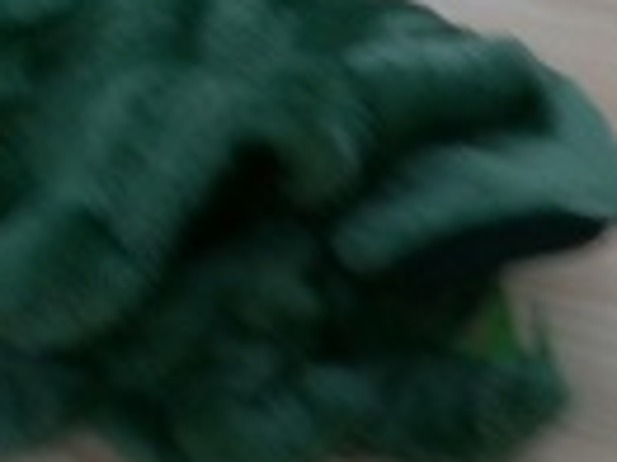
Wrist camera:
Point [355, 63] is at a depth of 20 centimeters.
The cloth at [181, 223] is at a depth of 19 centimeters.
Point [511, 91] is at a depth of 21 centimeters.
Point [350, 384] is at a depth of 20 centimeters.
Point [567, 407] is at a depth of 22 centimeters.
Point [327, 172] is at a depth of 19 centimeters.
